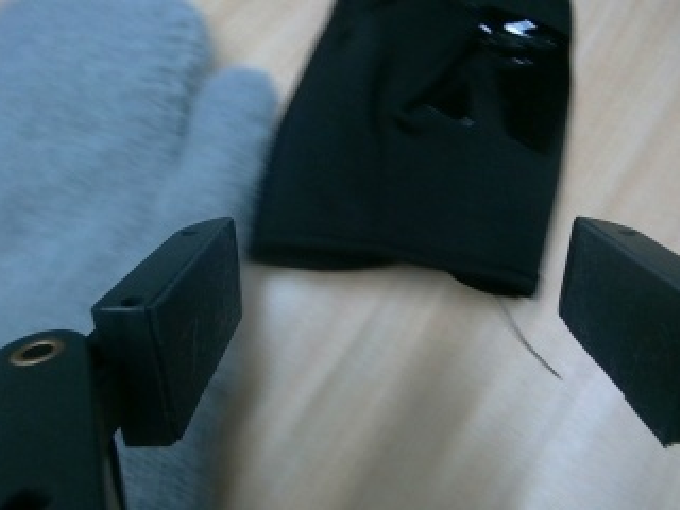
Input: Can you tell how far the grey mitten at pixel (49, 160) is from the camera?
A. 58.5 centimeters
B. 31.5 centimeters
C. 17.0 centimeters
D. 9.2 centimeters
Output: C.
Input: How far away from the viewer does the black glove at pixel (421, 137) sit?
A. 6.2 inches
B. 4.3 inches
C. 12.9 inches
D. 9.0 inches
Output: A.
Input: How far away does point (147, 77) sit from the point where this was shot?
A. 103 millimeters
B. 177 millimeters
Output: B.
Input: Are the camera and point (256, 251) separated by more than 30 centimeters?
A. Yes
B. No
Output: B.
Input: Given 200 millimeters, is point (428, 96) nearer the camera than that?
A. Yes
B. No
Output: A.
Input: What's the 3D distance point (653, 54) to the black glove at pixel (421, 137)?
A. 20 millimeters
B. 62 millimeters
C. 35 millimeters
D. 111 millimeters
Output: D.
